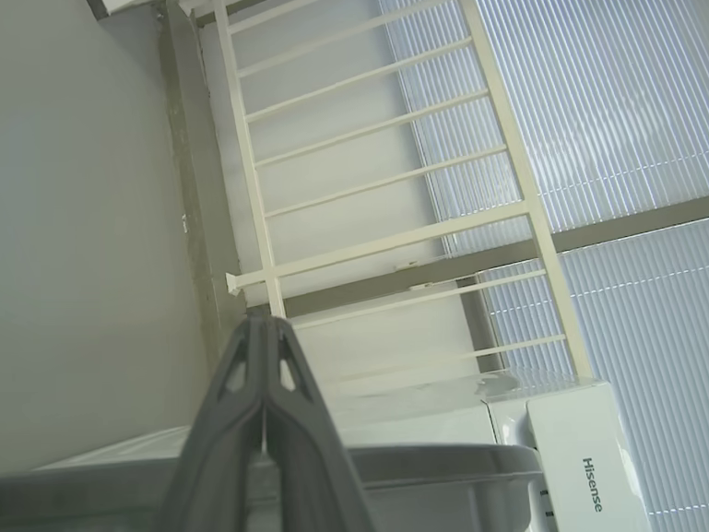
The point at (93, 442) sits 0.72 m from the camera.
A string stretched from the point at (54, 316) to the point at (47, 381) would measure 0.11 m.
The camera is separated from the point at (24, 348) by 0.64 m.
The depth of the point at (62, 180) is 0.79 m.
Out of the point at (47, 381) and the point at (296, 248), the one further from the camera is the point at (296, 248).
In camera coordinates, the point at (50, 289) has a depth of 0.71 m.
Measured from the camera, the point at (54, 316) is 0.71 m away.
